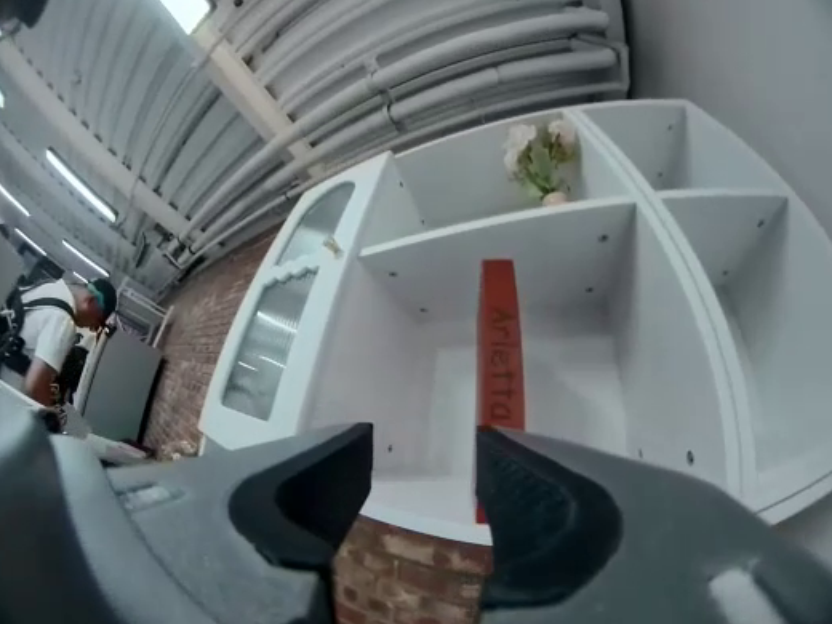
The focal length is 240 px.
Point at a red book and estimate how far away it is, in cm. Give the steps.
Pixel: (498, 351)
Endpoints: (477, 344), (522, 344)
Size in pixels = 522 - 477 = 45 px
Actual size ≈ 4.4 cm
Distance from the camera = focal length * actual size / size in pixels = 240 * 4.4 / 45 = 23.5 cm
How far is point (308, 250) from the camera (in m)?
0.471
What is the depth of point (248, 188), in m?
1.465
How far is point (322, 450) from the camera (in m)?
0.073
